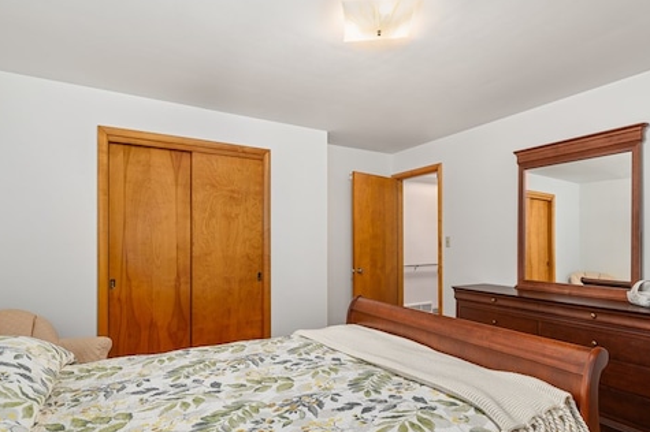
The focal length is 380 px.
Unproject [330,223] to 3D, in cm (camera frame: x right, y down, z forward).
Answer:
(8, 10, 445)

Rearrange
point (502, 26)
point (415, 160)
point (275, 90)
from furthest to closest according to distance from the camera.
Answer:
point (415, 160), point (275, 90), point (502, 26)

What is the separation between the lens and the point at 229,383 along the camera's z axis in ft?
4.98

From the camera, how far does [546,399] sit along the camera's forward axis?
116 cm

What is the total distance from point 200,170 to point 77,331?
5.05 ft

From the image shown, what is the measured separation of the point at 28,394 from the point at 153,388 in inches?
15.2

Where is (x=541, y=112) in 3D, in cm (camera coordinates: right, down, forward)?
(185, -87, 313)

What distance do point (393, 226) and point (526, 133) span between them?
1.95 m

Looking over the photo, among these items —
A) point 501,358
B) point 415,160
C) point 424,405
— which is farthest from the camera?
point 415,160

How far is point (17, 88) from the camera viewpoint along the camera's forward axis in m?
2.87

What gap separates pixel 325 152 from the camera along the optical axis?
397 cm

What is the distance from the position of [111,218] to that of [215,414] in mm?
2368

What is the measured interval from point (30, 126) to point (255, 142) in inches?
63.0

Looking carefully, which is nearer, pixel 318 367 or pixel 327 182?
pixel 318 367

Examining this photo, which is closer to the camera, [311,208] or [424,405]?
[424,405]

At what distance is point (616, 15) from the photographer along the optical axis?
6.14ft

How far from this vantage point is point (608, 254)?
2595 mm

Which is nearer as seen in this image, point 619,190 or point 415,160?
point 619,190

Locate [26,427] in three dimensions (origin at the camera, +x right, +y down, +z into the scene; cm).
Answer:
(-80, 58, 107)

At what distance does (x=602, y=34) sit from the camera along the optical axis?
2.04 m

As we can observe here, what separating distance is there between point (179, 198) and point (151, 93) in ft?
2.76

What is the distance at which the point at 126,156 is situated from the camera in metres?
3.21

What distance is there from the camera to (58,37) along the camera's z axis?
2.36 metres
